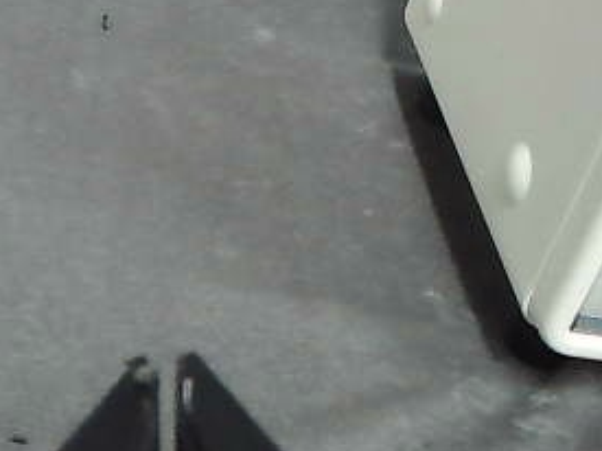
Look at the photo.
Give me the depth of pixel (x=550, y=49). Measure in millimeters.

Seen from the camera, pixel (x=550, y=49) lies at a depth of 298 millimeters.

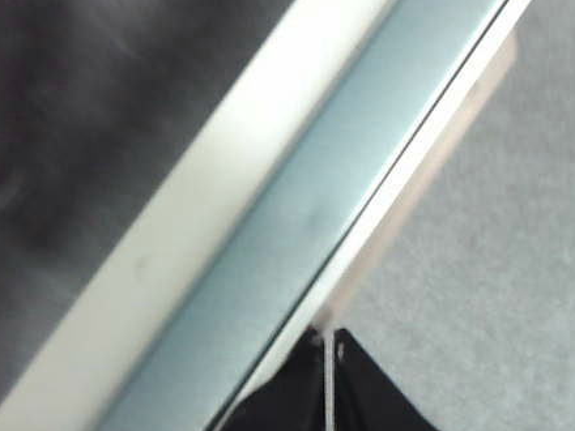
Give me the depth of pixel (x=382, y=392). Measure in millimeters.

Seen from the camera, pixel (x=382, y=392) lies at a depth of 92 millimeters.

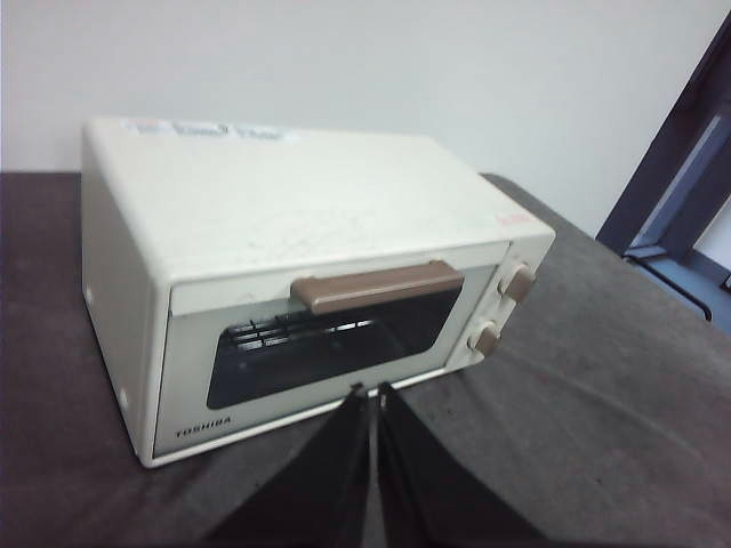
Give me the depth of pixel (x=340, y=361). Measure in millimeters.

Seen from the camera, pixel (x=340, y=361) lies at a depth of 446 millimeters.

